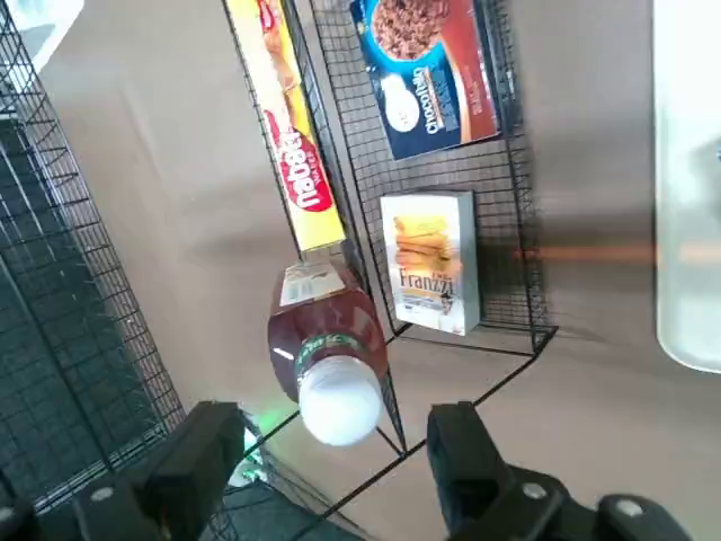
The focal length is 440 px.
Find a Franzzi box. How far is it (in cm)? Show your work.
Pixel: (428, 262)
Edge pixels: (426, 191), (435, 330)
Apparent size = √((435 − 426)² + (330 − 191)²) = 139 px
Physical size ≈ 16.1 cm
Distance = focal length × physical size / apparent size = 440 × 16.1 / 139 = 51.0 cm
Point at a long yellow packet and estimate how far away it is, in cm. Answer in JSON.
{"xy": [292, 126], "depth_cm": 31.0}
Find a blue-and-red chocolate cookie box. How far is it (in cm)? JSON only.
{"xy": [436, 72], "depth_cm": 38.5}
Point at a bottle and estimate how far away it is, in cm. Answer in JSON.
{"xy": [325, 336], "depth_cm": 25.3}
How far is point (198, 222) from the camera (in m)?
0.879
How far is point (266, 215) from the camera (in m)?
0.725
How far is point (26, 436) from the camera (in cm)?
144.8
